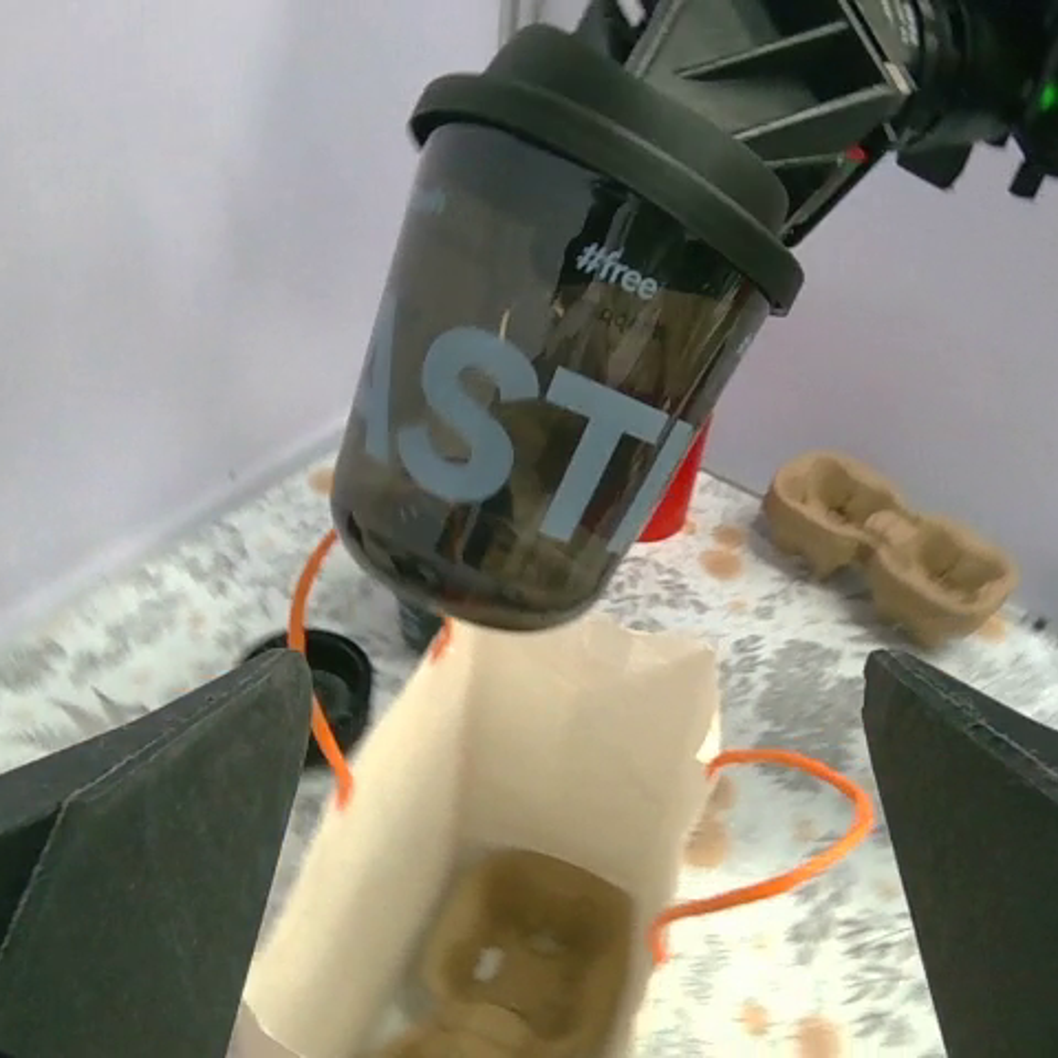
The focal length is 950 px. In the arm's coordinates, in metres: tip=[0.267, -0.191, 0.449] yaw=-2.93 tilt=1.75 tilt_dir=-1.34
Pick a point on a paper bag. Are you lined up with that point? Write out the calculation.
Paper bag: pixel (538, 750)
Where the gripper would land if lowered straight down: below the picture
Gap right in the picture ≈ 0.011 m
Gap up in the picture ≈ 0.199 m
Picture right, in the arm's axes = (cos(yaw), sin(yaw)) = (cos(-2.93), sin(-2.93)) = (-0.978, -0.210)
Picture up, in the arm's axes = (-sin(yaw), cos(yaw)) = (0.210, -0.978)
Move = gap right × picture right + gap up × picture up = 0.011 × (-0.978, -0.210) + 0.199 × (0.210, -0.978) = (0.031, -0.197) m
Target = tip + move = (0.267, -0.191) + (0.031, -0.197) = (0.298, -0.388) m
Distance to move = √(0.031² + (-0.197)²) = 0.199 m
Lined up (within 0.02 m)? 0.199 ≥ 0.02, so no
